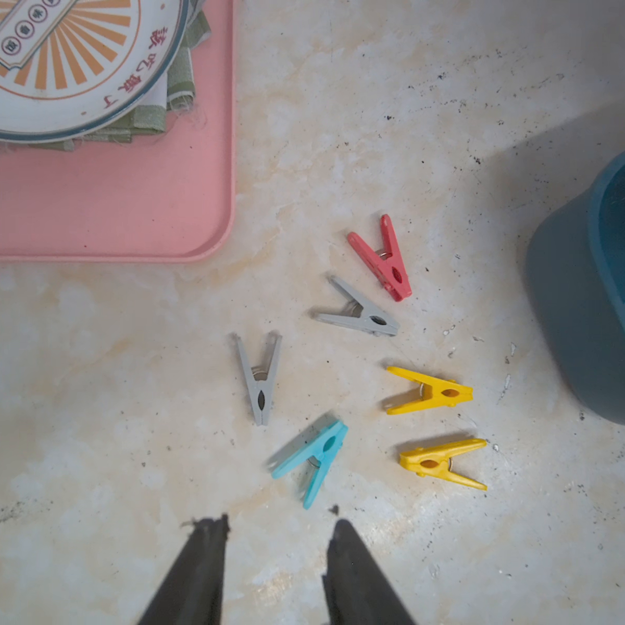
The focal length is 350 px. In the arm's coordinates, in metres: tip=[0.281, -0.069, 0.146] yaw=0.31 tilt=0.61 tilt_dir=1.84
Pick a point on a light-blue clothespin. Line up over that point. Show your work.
Light-blue clothespin: at (323, 448)
Where the gripper would land: (258, 441)
Gap right in the picture ≈ 0.041 m
Gap up in the picture ≈ -0.003 m
Picture right, in the arm's axes = (cos(yaw), sin(yaw)) = (cos(0.31), sin(0.31)) = (0.952, 0.305)
Picture up, in the arm's axes = (-sin(yaw), cos(yaw)) = (-0.305, 0.952)
Move = gap right × picture right + gap up × picture up = 0.041 × (0.952, 0.305) + (-0.003) × (-0.305, 0.952) = (0.040, 0.010) m
New position = tip + move = (0.281, -0.069) + (0.040, 0.010) = (0.321, -0.059) m
Length of the move = √(0.040² + 0.010²) = 0.041 m
Already lined up (within 0.02 m)? 0.041 ≥ 0.02, so no
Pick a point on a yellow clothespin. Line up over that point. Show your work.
Yellow clothespin: at (424, 461)
Where the gripper would land: (258, 441)
Gap right in the picture ≈ 0.106 m
Gap up in the picture ≈ -0.011 m
Picture right, in the arm's axes = (cos(yaw), sin(yaw)) = (cos(0.31), sin(0.31)) = (0.952, 0.305)
Picture up, in the arm's axes = (-sin(yaw), cos(yaw)) = (-0.305, 0.952)
Move = gap right × picture right + gap up × picture up = 0.106 × (0.952, 0.305) + (-0.011) × (-0.305, 0.952) = (0.104, 0.022) m
New position = tip + move = (0.281, -0.069) + (0.104, 0.022) = (0.385, -0.047) m
Length of the move = √(0.104² + 0.022²) = 0.106 m
Already lined up (within 0.02 m)? 0.106 ≥ 0.02, so no
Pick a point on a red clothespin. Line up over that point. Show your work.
Red clothespin: at (385, 265)
Where the gripper would land: (258, 441)
Gap right in the picture ≈ 0.084 m
Gap up in the picture ≈ 0.108 m
Picture right, in the arm's axes = (cos(yaw), sin(yaw)) = (cos(0.31), sin(0.31)) = (0.952, 0.305)
Picture up, in the arm's axes = (-sin(yaw), cos(yaw)) = (-0.305, 0.952)
Move = gap right × picture right + gap up × picture up = 0.084 × (0.952, 0.305) + 0.108 × (-0.305, 0.952) = (0.047, 0.128) m
New position = tip + move = (0.281, -0.069) + (0.047, 0.128) = (0.328, 0.059) m
Length of the move = √(0.047² + 0.128²) = 0.136 m
Already lined up (within 0.02 m)? 0.136 ≥ 0.02, so no
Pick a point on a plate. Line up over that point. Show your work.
Plate: at (28, 70)
Where the gripper would land: (258, 441)
Gap right in the picture ≈ -0.153 m
Gap up in the picture ≈ 0.230 m
Picture right, in the arm's axes = (cos(yaw), sin(yaw)) = (cos(0.31), sin(0.31)) = (0.952, 0.305)
Picture up, in the arm's axes = (-sin(yaw), cos(yaw)) = (-0.305, 0.952)
Move = gap right × picture right + gap up × picture up = -0.153 × (0.952, 0.305) + 0.230 × (-0.305, 0.952) = (-0.216, 0.172) m
New position = tip + move = (0.281, -0.069) + (-0.216, 0.172) = (0.065, 0.103) m
Length of the move = √((-0.216)² + 0.172²) = 0.276 m
Already lined up (within 0.02 m)? 0.276 ≥ 0.02, so no
